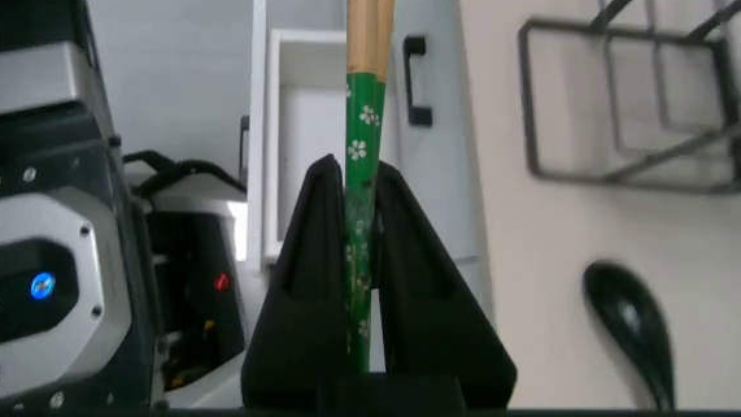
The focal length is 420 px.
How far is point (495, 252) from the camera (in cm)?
26.7
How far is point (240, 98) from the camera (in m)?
1.125
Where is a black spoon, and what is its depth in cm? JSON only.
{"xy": [618, 294], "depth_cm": 24.9}
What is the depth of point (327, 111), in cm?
72.6
